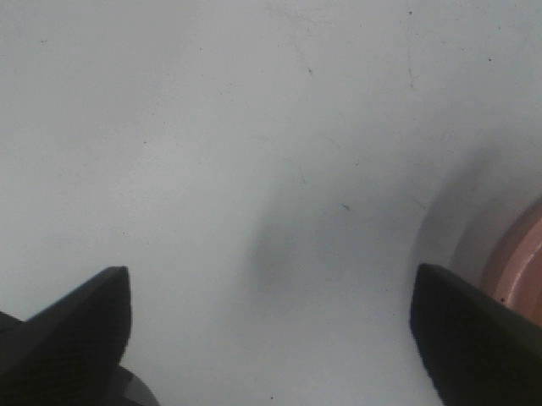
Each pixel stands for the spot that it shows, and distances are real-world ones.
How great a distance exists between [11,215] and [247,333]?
15.4 centimetres

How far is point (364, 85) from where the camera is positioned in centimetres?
25.0

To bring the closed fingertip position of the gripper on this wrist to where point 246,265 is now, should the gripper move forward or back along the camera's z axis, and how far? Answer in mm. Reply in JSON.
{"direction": "forward", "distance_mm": 129}

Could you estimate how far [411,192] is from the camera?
0.250m

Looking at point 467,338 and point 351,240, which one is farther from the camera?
point 351,240

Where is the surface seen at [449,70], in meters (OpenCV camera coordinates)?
(0.105, -0.068, 0.250)

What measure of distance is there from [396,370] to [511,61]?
0.636 feet

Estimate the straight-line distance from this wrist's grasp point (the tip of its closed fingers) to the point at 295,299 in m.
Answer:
0.135

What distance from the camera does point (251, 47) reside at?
9.83 inches

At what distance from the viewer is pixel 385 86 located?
250 mm

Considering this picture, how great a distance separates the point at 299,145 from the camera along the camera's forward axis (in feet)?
0.819

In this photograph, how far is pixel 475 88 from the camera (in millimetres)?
250

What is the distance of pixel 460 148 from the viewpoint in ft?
0.821

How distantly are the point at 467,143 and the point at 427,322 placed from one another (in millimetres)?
178

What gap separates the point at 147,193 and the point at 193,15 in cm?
10.8

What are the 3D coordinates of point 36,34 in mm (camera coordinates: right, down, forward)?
(-136, -89, 249)

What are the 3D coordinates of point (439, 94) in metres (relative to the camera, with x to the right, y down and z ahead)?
(0.099, -0.054, 0.250)

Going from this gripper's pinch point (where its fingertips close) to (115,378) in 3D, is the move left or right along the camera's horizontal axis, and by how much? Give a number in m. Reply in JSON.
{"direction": "left", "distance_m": 0.037}

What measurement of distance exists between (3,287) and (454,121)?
0.920 feet

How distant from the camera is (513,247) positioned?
0.820ft

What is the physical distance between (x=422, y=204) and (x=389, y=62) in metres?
0.086

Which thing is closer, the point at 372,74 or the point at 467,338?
the point at 467,338

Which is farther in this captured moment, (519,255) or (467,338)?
(519,255)

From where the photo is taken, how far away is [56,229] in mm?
248

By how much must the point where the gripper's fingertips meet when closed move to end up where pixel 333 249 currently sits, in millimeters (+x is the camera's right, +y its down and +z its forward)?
(37, 6, 130)
